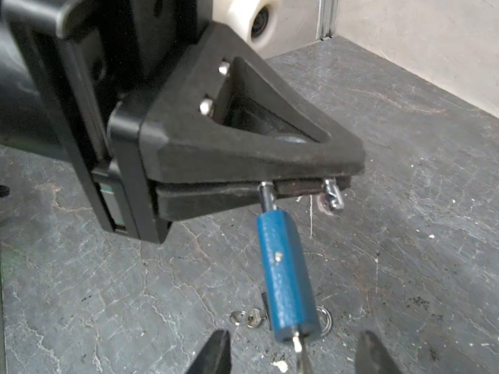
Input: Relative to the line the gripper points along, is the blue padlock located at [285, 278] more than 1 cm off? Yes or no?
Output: yes
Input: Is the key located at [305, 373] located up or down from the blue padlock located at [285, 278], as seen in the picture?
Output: down
